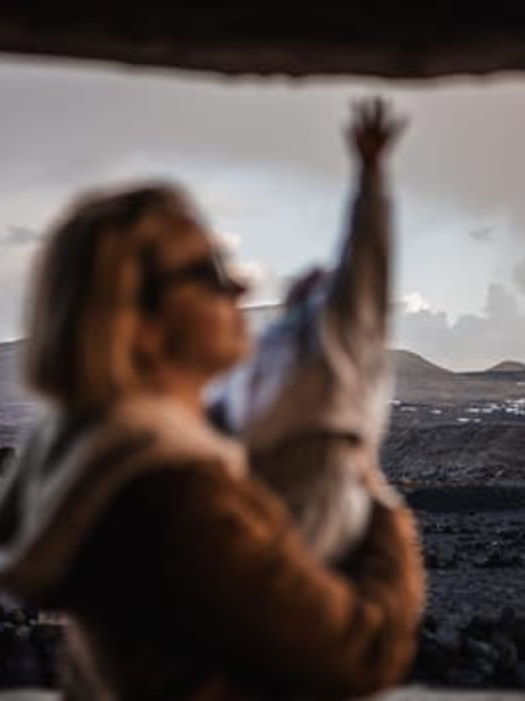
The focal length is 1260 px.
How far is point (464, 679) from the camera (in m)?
7.742
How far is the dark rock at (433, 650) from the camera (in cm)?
798.4
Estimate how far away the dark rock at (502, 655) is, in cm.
807.8
